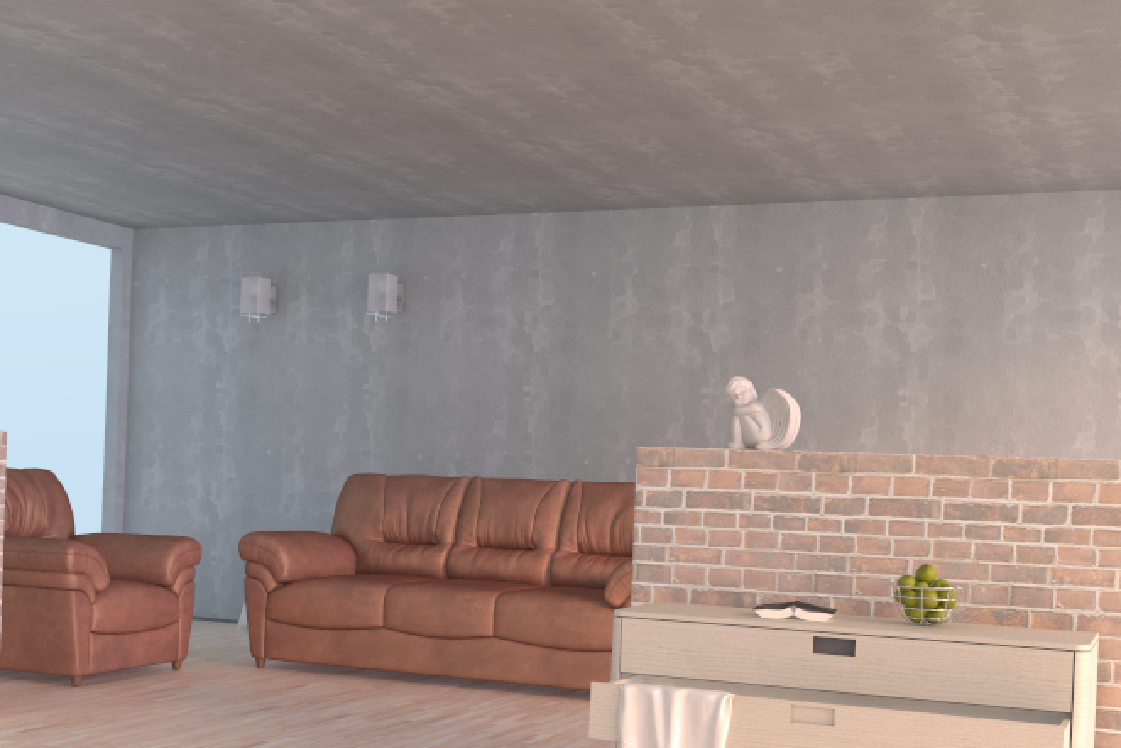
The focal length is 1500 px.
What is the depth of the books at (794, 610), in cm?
392.5
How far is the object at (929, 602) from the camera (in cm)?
385.0
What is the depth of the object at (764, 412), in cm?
434.7
